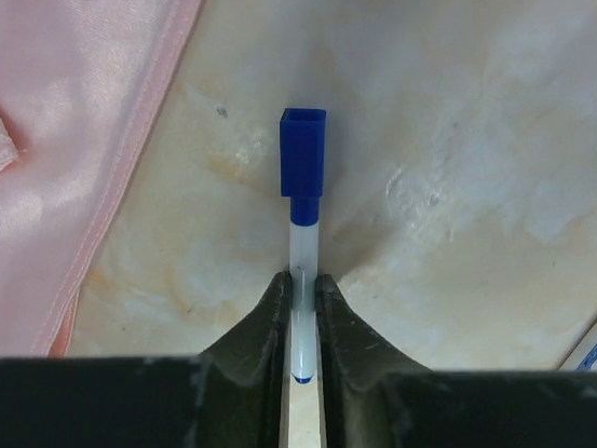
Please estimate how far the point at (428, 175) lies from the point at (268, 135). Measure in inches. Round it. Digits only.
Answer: 2
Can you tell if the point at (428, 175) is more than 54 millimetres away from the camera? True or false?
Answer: True.
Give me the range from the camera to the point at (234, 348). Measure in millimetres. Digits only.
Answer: 84
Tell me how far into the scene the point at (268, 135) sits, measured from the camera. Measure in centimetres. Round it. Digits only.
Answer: 13
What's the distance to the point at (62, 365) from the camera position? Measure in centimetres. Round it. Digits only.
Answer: 4
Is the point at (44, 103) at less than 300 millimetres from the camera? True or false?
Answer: True.
